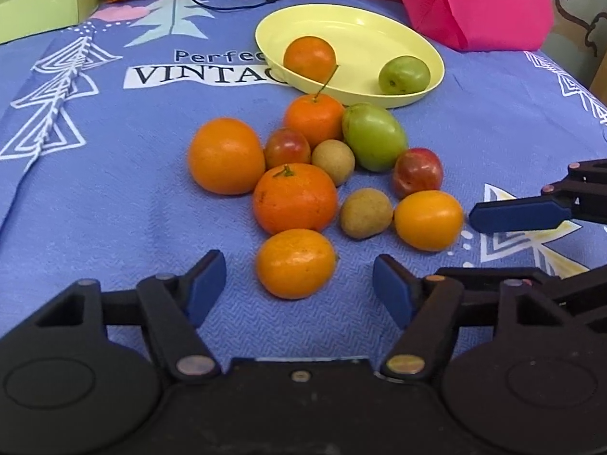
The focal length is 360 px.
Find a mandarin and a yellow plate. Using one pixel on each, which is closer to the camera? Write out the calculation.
Mandarin: pixel (225, 157), depth ≈ 18.3 cm
Yellow plate: pixel (364, 39), depth ≈ 37.4 cm
Comparison: 18.3 < 37.4
Closer: mandarin
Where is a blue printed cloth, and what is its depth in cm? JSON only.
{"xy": [44, 170], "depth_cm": 18.9}
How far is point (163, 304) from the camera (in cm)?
8.2
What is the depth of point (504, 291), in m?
0.084
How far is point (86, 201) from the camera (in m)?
0.177
